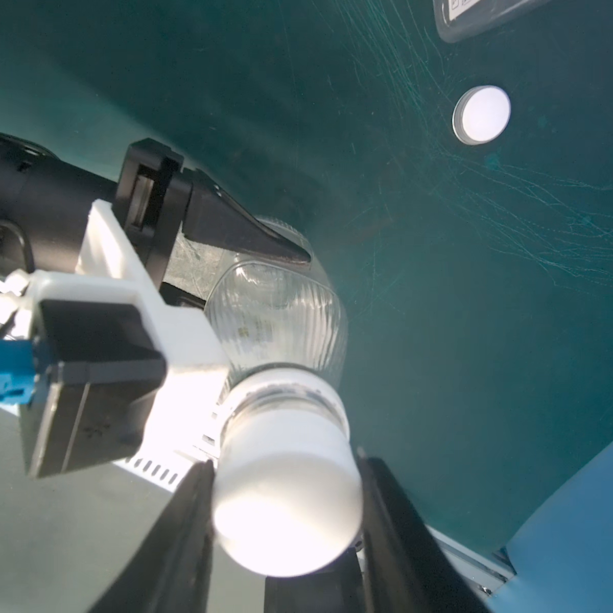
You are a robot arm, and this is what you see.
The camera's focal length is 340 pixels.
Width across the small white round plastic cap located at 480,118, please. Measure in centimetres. roughly 4 cm
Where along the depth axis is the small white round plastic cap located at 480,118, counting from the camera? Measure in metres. The small white round plastic cap located at 480,118 sits about 0.28 m away.
